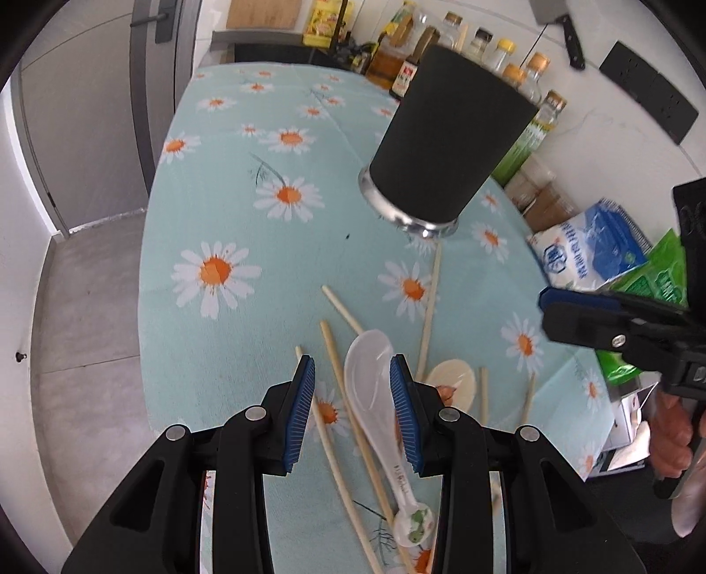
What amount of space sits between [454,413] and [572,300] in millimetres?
103

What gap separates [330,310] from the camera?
183mm

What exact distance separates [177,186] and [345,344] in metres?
0.20

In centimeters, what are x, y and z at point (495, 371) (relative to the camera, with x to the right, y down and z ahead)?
(11.8, 6.4, 20.1)

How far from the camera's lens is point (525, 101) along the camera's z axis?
0.13 m

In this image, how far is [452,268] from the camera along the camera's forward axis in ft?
0.80

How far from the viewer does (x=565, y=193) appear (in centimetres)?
30.4

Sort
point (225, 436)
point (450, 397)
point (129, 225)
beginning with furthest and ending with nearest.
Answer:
point (129, 225)
point (450, 397)
point (225, 436)

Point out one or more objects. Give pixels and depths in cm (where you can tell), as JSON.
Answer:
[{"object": "green packet", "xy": [658, 274]}, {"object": "grey door", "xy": [88, 111]}, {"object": "black utensil holder", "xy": [446, 137], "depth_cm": 17.6}, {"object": "translucent white spoon", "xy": [371, 389], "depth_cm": 14.8}, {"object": "daisy tablecloth", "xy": [230, 186], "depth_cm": 21.1}]

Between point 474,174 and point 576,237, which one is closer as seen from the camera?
point 474,174

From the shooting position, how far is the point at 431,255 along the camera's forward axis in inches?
9.56

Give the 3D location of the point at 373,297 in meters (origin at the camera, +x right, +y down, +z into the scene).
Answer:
(0.014, 0.002, 0.199)

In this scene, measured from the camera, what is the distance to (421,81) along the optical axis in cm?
16.1

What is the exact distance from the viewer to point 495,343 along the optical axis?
216mm

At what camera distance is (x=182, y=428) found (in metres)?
0.07

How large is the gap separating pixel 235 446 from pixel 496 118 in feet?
0.78

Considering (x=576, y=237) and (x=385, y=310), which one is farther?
(x=576, y=237)

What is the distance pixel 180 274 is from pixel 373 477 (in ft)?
0.59
